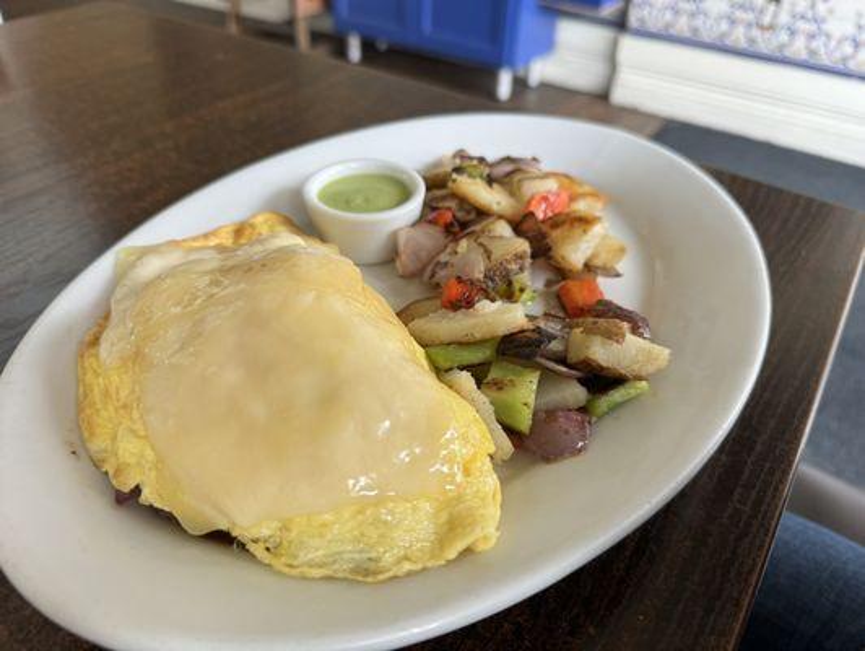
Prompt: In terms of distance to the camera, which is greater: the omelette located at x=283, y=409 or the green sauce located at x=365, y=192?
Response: green sauce

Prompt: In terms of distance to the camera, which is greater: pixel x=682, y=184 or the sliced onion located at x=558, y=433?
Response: pixel x=682, y=184

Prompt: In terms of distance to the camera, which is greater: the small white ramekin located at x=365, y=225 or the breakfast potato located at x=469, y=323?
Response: small white ramekin

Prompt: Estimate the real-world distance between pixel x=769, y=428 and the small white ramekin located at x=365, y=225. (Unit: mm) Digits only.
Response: 233

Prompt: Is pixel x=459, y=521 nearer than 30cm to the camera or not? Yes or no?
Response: No.

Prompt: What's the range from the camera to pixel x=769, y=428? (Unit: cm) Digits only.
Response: 46.9

